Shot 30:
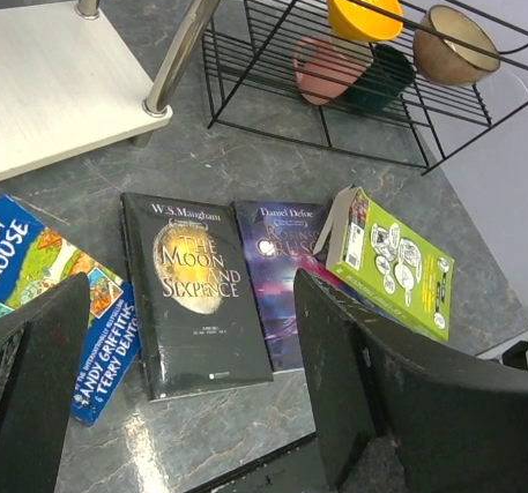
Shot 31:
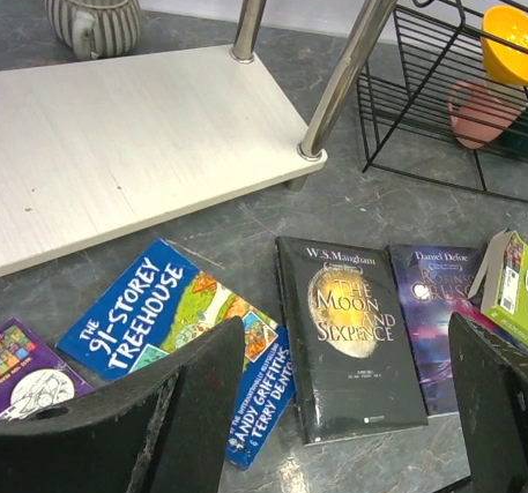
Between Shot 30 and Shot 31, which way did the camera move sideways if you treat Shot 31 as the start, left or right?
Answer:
Right.
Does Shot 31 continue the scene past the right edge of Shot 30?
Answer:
No.
